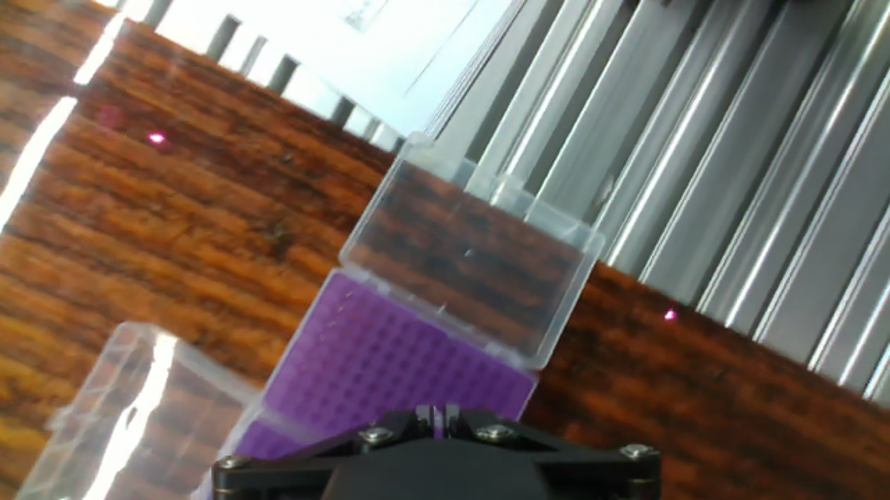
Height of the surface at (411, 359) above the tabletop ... 44 millimeters.
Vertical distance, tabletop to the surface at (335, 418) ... 44 millimeters.
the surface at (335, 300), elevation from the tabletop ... 42 millimeters.
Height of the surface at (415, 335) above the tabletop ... 43 millimeters.
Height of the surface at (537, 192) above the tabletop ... 0 millimeters.
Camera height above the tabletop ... 366 millimeters.
